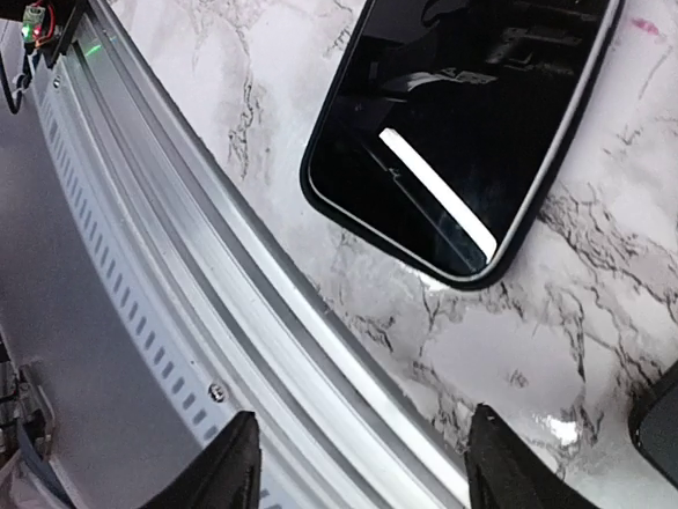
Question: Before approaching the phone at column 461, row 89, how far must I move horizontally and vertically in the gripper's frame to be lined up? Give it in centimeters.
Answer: right: 2.7cm and up: 7.7cm

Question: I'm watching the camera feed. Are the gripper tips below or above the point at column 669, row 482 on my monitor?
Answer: above

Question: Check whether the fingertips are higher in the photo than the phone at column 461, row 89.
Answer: no

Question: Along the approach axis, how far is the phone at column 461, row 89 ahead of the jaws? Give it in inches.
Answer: roughly 2.0in

